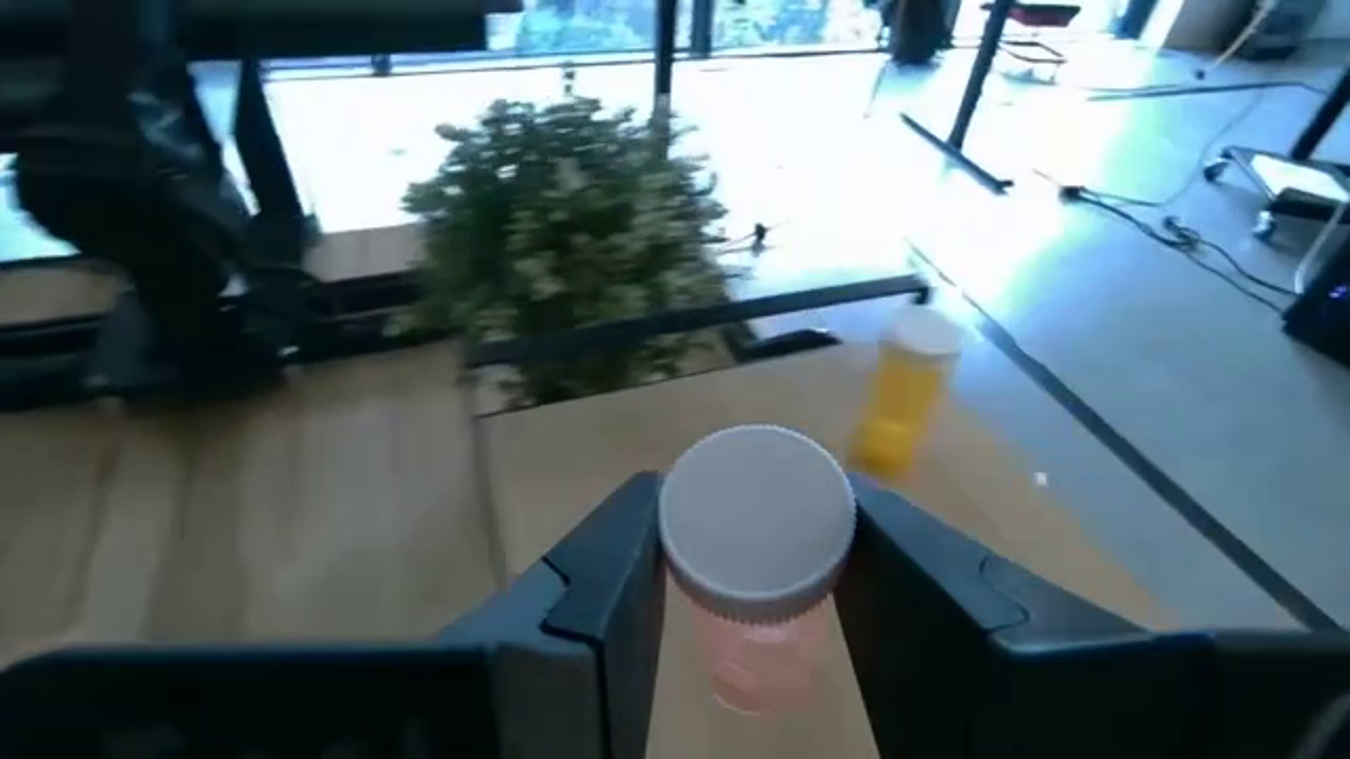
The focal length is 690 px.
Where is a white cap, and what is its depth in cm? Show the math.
Pixel: (756, 492)
Endpoints: (661, 523), (855, 523)
Apparent size = 855 - 661 = 194 px
Physical size: about 2.5 cm
Distance from the camera = focal length * physical size / apparent size = 690 * 2.5 / 194 = 8.9 cm
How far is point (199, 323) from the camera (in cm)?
45.7
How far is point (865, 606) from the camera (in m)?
0.086
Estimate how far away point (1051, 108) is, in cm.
341.2
